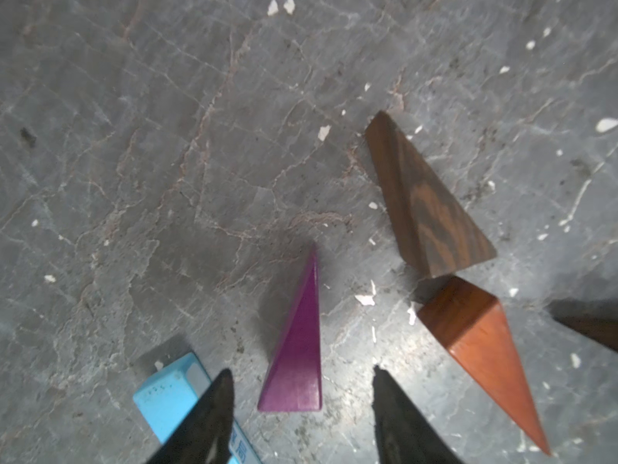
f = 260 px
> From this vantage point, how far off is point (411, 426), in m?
That's 0.066 metres.
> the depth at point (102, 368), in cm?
Point (102, 368) sits about 13.6 centimetres away.
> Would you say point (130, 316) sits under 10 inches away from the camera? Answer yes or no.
yes
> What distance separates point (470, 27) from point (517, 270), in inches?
Around 4.1 inches.
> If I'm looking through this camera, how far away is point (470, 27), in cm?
Point (470, 27) sits about 11.3 centimetres away.
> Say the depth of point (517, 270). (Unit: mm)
Maybe 123 millimetres.
